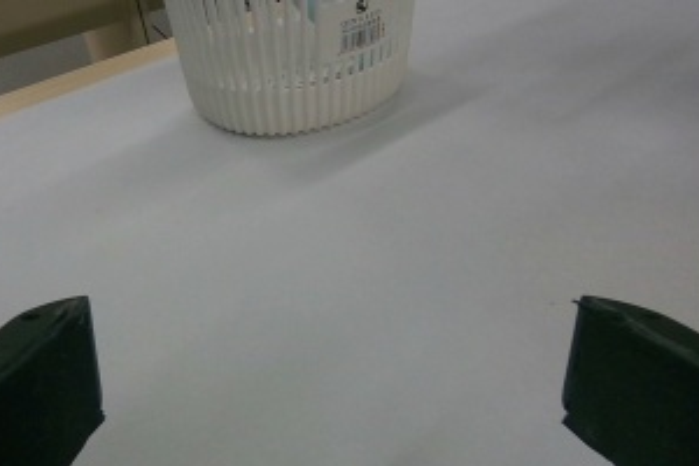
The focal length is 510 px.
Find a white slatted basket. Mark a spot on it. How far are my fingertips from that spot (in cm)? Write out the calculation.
Where the fingertips would meet: at (334, 313), depth ≈ 11.4 cm
White slatted basket: at (292, 64), depth ≈ 27.8 cm
Forward = object depth - fingertip depth = 27.8 - 11.4 = 16.4 cm
Right of the fingertips ≈ -0.9 cm
Down from the fingertips ≈ -12.6 cm
Distance = sqrt(forward^2 + right^2 + down^2) = sqrt(16.4^2 + (-0.9)^2 + (-12.6)^2) = 20.7 cm
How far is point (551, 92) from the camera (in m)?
0.339
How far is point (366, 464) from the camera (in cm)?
16.4
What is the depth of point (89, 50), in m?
1.600
